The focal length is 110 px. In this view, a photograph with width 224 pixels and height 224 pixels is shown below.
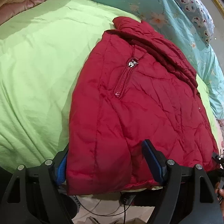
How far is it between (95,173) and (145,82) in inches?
7.10

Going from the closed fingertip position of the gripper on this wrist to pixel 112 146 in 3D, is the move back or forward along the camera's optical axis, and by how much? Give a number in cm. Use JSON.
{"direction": "back", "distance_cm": 3.0}

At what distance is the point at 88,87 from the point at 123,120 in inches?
2.27

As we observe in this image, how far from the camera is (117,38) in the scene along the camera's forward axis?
0.23 meters

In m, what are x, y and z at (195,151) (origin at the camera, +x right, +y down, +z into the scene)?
(0.204, 0.096, 0.185)

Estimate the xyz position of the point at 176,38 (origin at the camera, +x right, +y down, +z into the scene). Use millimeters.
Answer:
(413, -465, 458)

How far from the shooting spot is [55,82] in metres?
0.14

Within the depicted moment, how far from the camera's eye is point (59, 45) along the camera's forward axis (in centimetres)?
17.2

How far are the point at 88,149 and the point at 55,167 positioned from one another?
0.110 ft

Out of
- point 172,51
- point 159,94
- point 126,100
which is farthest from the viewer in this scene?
point 172,51

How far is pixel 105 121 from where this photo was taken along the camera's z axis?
0.11 metres

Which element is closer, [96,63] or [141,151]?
[141,151]

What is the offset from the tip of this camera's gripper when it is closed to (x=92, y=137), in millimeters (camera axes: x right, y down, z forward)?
(-16, -13, -37)

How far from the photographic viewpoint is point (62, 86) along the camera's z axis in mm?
142

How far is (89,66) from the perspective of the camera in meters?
0.14

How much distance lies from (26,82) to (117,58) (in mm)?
165

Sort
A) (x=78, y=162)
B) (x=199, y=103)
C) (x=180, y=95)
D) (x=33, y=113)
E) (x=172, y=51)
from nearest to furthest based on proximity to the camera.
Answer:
(x=78, y=162), (x=33, y=113), (x=180, y=95), (x=172, y=51), (x=199, y=103)

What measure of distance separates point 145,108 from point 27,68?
0.20 m

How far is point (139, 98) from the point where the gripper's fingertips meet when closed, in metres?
0.08

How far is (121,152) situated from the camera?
0.343 feet

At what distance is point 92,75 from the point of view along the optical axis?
134 millimetres

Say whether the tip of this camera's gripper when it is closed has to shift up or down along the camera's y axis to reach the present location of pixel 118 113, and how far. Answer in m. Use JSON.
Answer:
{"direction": "up", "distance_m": 0.034}

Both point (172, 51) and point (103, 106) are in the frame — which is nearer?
point (103, 106)

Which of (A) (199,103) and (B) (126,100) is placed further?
(A) (199,103)

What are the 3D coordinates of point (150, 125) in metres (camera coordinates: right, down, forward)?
(0.054, 0.018, 0.141)

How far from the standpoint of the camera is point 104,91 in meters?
0.14

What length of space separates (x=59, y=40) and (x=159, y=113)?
0.26 metres
